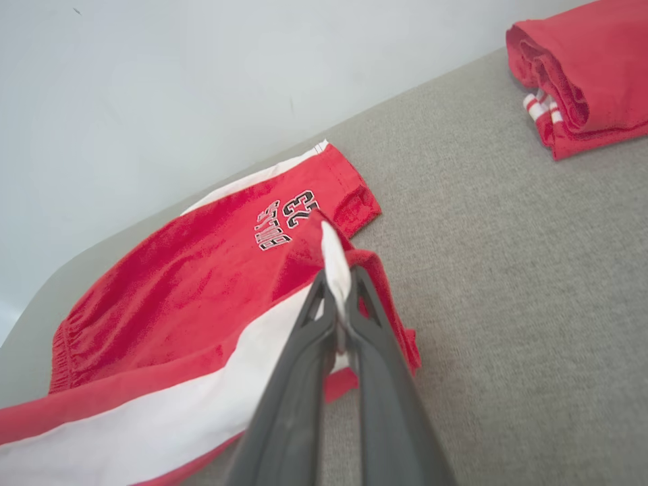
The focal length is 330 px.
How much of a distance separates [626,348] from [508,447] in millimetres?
68

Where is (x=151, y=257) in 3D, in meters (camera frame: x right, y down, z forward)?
(-0.163, 0.014, 0.327)

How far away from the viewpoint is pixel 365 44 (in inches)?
18.92

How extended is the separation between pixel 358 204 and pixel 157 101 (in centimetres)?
46.4

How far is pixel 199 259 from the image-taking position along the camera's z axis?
32.0 cm

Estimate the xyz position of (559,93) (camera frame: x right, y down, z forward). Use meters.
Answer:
(0.152, -0.097, 0.206)

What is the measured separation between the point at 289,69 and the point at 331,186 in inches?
12.19

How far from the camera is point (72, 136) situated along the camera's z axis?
614 millimetres

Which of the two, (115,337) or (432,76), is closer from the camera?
(115,337)

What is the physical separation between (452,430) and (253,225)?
0.789ft

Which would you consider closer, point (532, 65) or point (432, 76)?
point (532, 65)

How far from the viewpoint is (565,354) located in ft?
0.455

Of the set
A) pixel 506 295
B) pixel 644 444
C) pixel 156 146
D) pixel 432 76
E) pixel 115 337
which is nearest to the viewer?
pixel 644 444

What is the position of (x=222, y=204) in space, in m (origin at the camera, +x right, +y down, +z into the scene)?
(-0.099, -0.038, 0.339)

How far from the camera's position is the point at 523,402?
0.136 m

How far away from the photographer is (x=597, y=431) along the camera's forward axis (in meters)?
0.118

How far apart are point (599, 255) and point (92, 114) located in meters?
0.710

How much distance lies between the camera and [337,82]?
51.9cm

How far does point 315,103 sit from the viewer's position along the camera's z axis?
1.782ft

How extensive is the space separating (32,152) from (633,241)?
859 mm

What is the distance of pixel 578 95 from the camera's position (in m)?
0.197

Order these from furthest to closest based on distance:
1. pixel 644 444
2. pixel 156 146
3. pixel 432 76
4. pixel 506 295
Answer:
pixel 156 146, pixel 432 76, pixel 506 295, pixel 644 444

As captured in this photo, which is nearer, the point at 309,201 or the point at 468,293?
the point at 468,293
